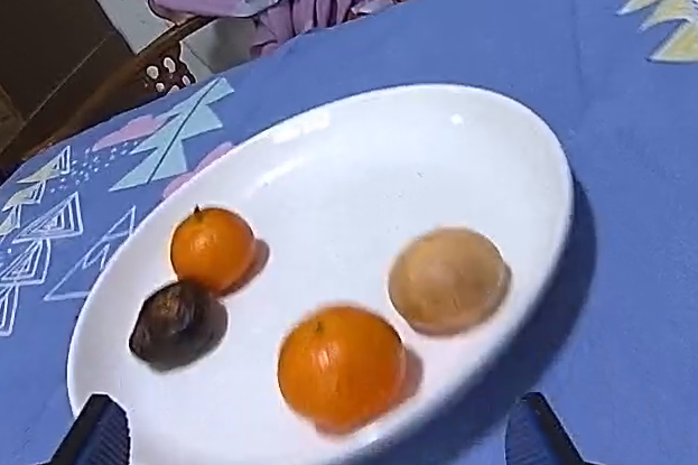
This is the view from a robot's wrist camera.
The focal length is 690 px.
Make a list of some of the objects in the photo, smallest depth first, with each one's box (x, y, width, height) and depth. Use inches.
1. brown round fruit: [389, 227, 122, 109], 10.1 in
2. dark brown dried fruit: [129, 280, 96, 90], 12.8 in

